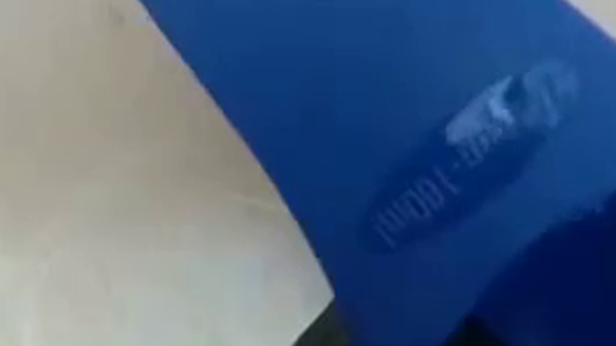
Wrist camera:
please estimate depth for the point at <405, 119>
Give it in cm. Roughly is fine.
9 cm

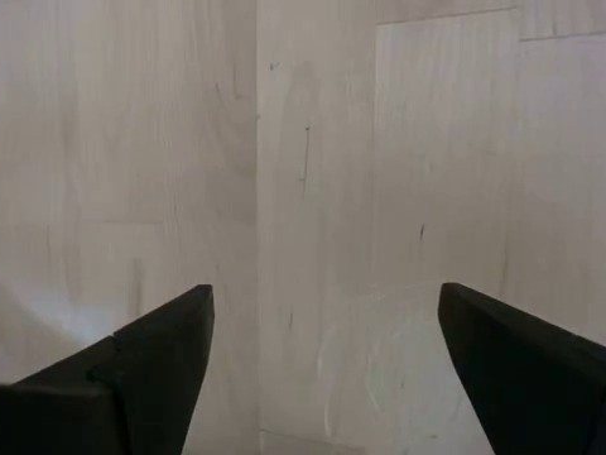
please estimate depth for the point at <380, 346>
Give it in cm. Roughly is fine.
16 cm

